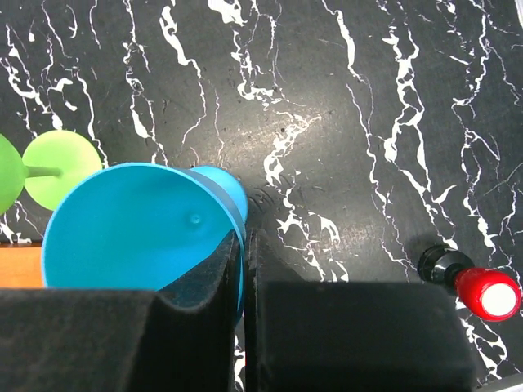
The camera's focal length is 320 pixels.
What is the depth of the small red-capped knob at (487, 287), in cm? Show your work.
Physical span ≈ 3.5 cm
Endpoints: (487, 269), (487, 320)
Apparent span = 320 - 269 = 51 px
Distance from the camera = focal length * physical span / apparent span = 320 * 3.5 / 51 = 22.0 cm
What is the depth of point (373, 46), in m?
0.28
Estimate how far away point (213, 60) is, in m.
0.28
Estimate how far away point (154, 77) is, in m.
0.28
